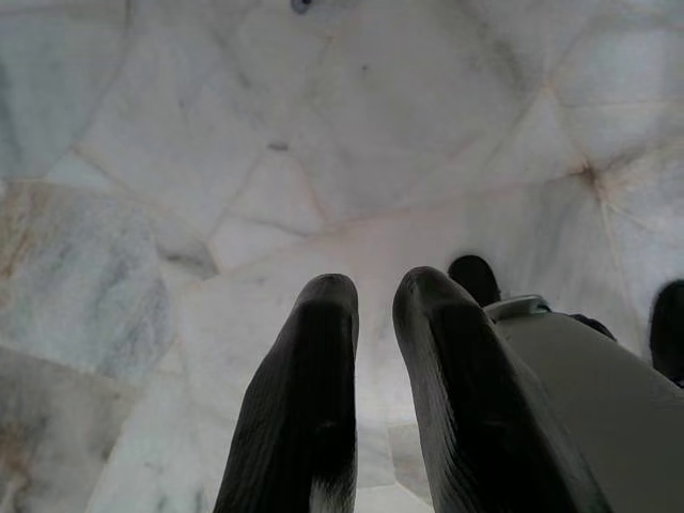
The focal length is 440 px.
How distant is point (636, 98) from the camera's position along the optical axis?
0.606 meters

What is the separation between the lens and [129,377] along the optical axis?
78.3 centimetres

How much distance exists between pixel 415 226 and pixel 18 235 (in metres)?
0.771

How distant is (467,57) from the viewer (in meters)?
0.649

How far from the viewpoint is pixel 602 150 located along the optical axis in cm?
61.3

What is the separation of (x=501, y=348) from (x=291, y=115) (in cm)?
69.5

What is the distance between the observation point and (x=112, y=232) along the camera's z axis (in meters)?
0.790

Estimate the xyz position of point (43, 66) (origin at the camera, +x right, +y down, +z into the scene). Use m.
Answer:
(-0.598, -0.374, 0.846)

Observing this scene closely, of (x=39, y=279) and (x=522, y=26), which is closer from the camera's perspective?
(x=522, y=26)

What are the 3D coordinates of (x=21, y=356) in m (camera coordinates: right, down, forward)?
(-0.635, 0.199, 0.839)

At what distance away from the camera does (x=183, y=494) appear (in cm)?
76.7

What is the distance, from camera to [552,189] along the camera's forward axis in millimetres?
625

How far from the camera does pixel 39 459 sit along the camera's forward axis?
2.753 feet

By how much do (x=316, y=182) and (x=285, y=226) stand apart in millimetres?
89

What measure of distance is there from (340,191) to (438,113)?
0.193 m

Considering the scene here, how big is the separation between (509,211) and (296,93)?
15.22 inches

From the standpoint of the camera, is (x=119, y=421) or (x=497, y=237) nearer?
(x=497, y=237)

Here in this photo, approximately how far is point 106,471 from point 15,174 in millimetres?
607

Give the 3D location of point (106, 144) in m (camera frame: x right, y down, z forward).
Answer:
(-0.449, -0.208, 0.803)

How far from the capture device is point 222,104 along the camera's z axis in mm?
735

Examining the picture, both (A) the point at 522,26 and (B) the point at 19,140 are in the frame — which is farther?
(B) the point at 19,140
